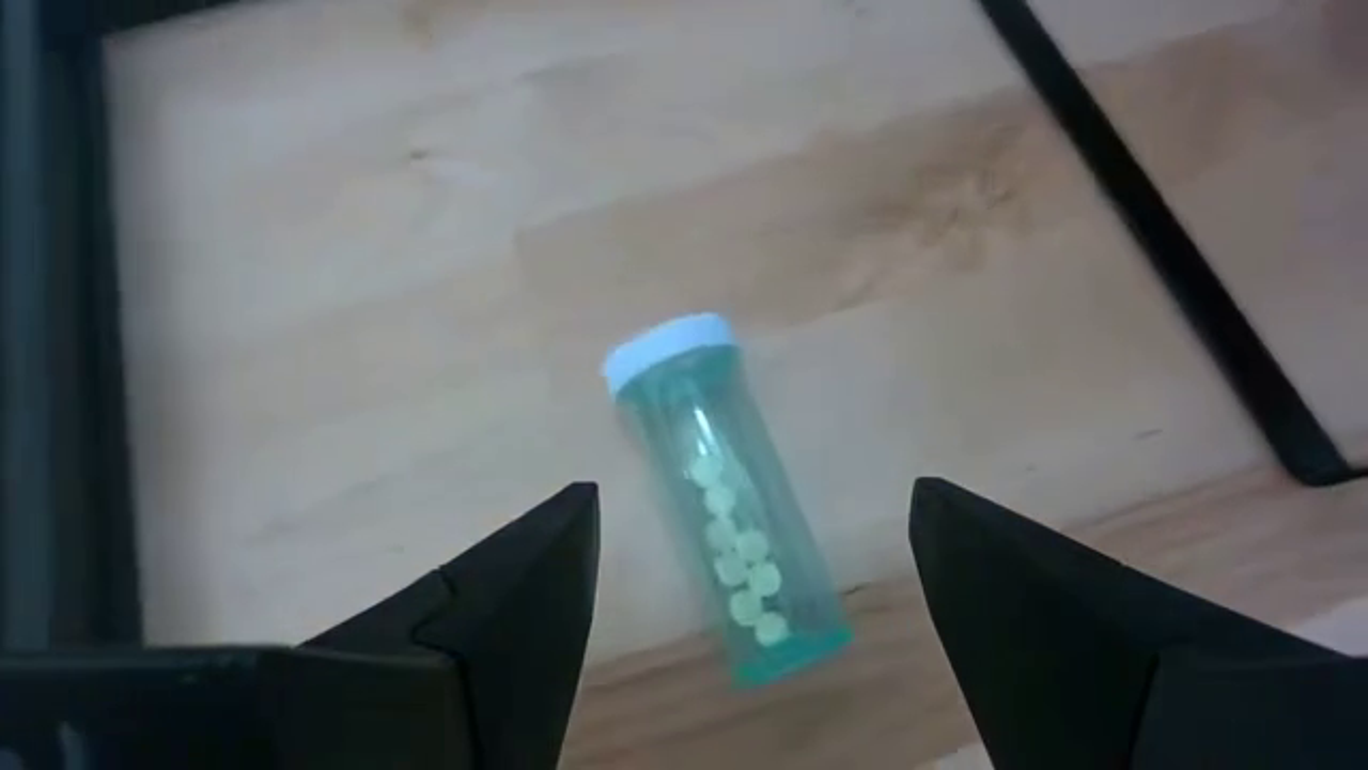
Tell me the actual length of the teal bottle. 6.8 centimeters.
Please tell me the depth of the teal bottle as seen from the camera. 13.4 centimeters.
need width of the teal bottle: 2.3 centimeters.
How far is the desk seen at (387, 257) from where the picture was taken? 15.7 centimeters.
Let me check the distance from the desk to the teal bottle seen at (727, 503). 9.5 centimeters.
